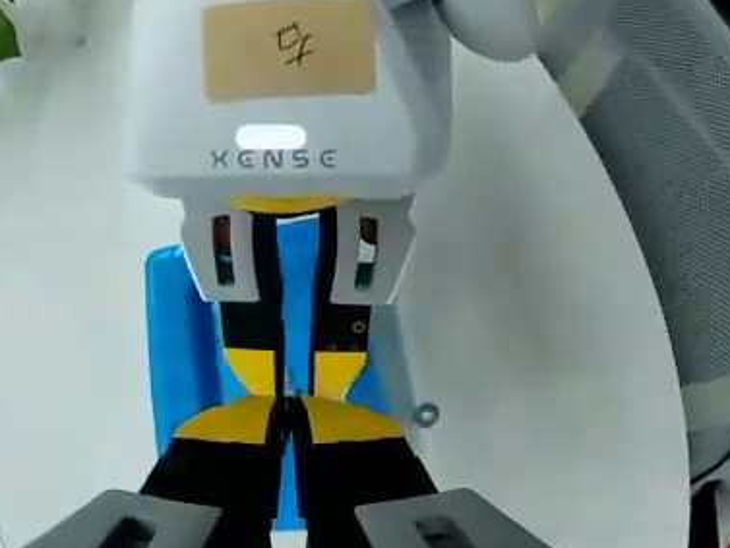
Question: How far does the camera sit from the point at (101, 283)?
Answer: Approximately 0.268 m.

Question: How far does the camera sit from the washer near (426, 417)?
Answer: Approximately 0.247 m.

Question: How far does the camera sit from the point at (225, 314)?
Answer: Approximately 0.150 m.

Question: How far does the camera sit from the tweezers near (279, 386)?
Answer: Approximately 0.168 m.

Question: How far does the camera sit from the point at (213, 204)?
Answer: Approximately 0.129 m.

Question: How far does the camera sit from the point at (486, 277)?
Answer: Approximately 0.273 m.

